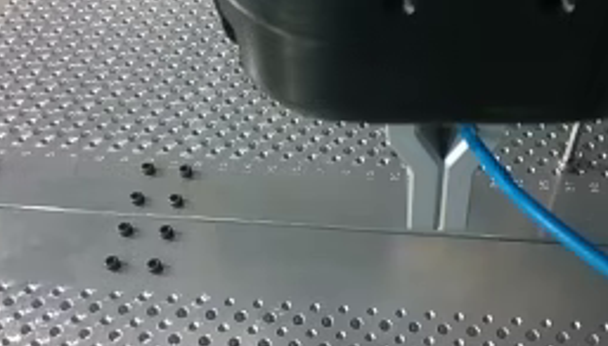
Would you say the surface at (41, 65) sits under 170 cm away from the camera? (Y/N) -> Y.
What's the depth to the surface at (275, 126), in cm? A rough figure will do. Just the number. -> 62
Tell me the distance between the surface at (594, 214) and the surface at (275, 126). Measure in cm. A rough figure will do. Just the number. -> 27
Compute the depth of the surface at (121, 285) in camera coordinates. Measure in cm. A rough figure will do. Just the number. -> 53
